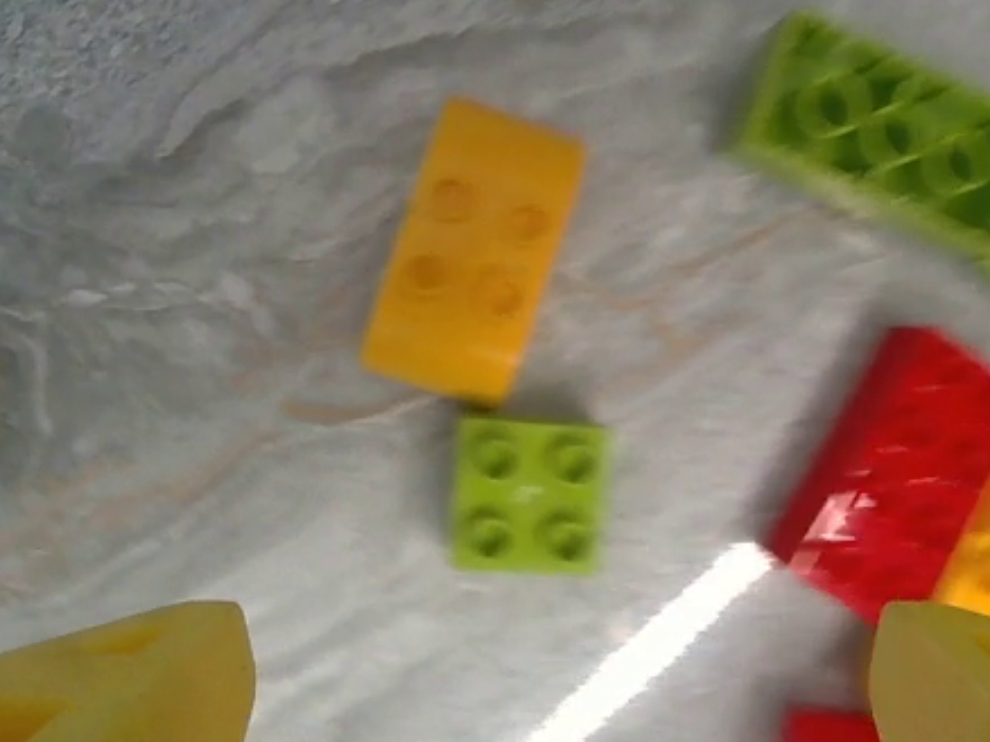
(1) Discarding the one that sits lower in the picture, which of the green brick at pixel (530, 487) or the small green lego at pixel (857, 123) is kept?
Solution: the small green lego
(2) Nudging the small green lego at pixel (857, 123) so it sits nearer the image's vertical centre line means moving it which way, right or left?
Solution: left
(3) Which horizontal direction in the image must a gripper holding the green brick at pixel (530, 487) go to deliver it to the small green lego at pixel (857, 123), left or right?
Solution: right
